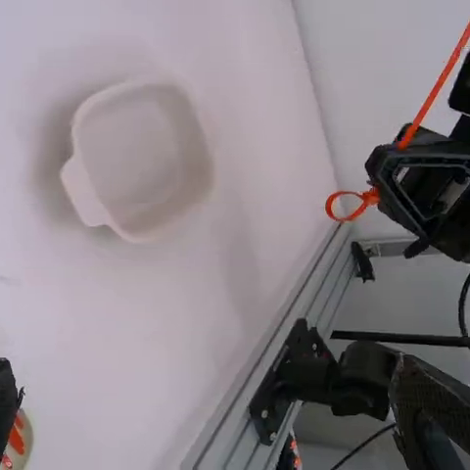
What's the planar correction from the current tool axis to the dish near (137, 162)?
2.8 inches left and 1.4 inches down.
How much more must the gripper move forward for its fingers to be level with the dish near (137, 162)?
Around 13.6 inches.
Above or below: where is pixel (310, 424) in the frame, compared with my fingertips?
Below.
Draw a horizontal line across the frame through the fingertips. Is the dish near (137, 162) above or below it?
Above.
